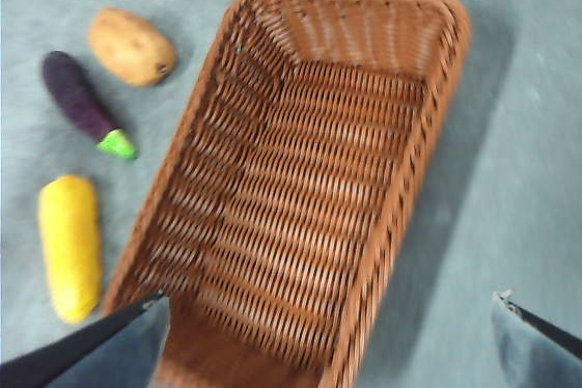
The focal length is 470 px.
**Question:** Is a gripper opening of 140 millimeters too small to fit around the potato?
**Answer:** no

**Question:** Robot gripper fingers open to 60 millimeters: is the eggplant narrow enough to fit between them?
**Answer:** yes

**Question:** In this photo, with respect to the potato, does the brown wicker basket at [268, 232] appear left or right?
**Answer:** right

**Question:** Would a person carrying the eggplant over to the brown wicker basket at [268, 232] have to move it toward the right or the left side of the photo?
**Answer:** right

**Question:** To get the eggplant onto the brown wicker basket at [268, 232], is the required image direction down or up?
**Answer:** down

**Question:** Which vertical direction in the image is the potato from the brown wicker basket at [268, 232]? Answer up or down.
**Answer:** up

